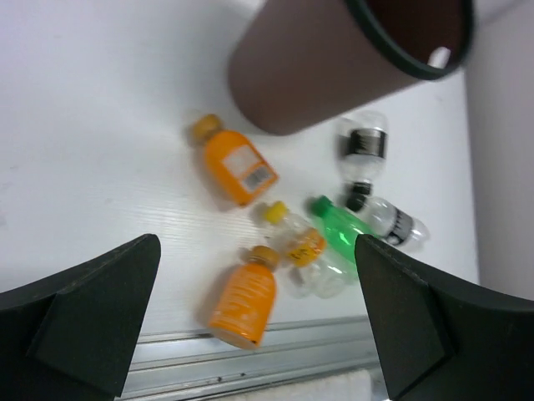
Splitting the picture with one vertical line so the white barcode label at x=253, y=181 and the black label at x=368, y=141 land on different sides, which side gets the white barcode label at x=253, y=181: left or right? left
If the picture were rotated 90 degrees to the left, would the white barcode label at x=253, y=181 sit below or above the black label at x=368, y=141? below
